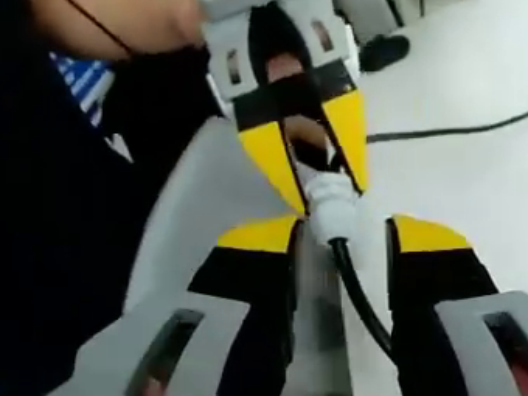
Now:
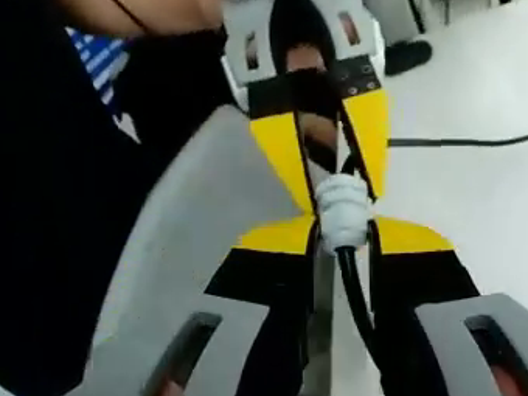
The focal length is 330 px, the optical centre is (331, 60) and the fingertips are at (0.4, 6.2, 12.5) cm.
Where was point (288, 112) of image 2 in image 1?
[272, 121]
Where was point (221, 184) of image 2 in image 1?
[217, 192]
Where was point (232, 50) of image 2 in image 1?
[215, 68]
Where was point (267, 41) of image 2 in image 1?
[247, 55]
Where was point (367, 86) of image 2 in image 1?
[343, 88]
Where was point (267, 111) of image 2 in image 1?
[253, 122]
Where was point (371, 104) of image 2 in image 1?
[348, 105]
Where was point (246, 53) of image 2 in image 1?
[228, 69]
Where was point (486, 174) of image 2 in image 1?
[472, 160]
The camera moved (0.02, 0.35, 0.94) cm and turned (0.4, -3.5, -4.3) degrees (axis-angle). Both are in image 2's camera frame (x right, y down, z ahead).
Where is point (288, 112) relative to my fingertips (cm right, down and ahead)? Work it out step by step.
Same point in image 1: (272, 121)
Lens distortion: small
Corrected for the turn = (272, 121) rotated by (-0.4, 3.5, 4.3) degrees = (288, 119)
Shift in y = 119 − 112 = 7 px, too small to triangulate
Estimated depth ≈ 16.1 cm
Right of the camera = (x − centre x) × depth ÷ focal length = (288 − 331) × 16.1 ÷ 330 = -2.1 cm
Down from the camera = (y − centre y) × depth ÷ focal length = (112 − 60) × 16.1 ÷ 330 = 2.5 cm
Offset = (right, down, depth) − fingertips = (-2.1, 2.5, 16.1) − (0.4, 6.2, 12.5) = (-2.5, -3.7, 3.6) cm
If I closed now, would that point be between the fingertips? no
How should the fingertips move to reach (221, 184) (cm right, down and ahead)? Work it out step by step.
Same point in image 1: (217, 192)
Lens distortion: too large to triangulate
Estimated depth ≈ 30.5 cm
Right of the camera ≈ -11.2 cm
Down from the camera ≈ 12.5 cm
Offset = (right, down, depth) − fingertips = (-11.2, 12.5, 30.5) − (0.4, 6.2, 12.5) = (-11.6, 6.3, 18.0) cm
If I closed now, would that point be between the fingertips? no
